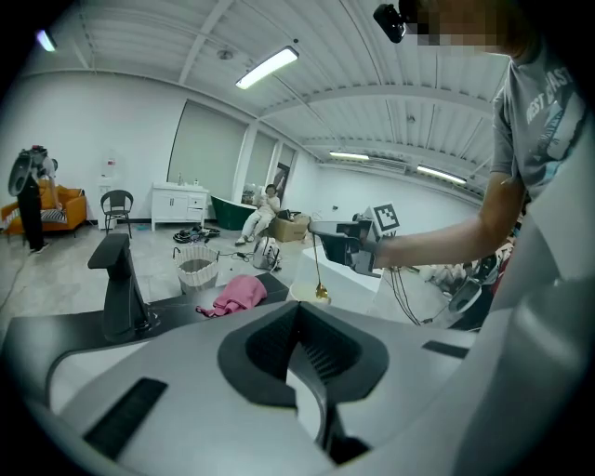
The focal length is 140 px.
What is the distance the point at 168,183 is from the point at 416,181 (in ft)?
19.279

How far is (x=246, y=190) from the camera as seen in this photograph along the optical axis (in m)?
3.571

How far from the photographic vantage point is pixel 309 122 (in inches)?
110.65

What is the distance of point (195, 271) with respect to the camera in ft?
3.942

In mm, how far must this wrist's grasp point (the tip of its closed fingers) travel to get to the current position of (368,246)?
204

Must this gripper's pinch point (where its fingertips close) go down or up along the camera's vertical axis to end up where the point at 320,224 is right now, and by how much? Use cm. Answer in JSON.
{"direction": "up", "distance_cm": 7.4}

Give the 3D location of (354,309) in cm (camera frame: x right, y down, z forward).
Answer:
(45.9, 59.3, 99.4)

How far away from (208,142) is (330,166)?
3863mm

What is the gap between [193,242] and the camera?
194.3 centimetres

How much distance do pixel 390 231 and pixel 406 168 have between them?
15.289 ft

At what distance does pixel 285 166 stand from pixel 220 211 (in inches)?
105.91

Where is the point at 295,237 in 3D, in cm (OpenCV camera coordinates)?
(-3.6, 7.3, 330.6)

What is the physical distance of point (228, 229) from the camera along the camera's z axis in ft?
9.591

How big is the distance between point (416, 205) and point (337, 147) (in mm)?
2839

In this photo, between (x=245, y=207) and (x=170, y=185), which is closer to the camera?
(x=170, y=185)

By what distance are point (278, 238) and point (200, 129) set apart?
2913mm

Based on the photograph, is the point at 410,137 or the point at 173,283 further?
the point at 410,137

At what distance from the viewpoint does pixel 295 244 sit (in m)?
3.174

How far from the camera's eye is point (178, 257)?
96.2cm

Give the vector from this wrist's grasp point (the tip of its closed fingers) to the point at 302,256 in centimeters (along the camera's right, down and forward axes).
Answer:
(4.7, 14.9, 119.0)

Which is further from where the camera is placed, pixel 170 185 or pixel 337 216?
pixel 337 216

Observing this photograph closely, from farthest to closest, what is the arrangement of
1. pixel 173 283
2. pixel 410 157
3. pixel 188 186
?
1. pixel 410 157
2. pixel 188 186
3. pixel 173 283

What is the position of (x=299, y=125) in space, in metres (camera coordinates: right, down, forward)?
(0.081, -2.799, 3.106)

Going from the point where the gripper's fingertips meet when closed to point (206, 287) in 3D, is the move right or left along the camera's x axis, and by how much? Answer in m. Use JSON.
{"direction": "left", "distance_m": 0.719}

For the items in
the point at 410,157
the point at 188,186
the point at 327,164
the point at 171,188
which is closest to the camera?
the point at 171,188

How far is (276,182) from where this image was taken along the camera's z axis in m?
4.368

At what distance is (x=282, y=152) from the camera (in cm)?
400.9
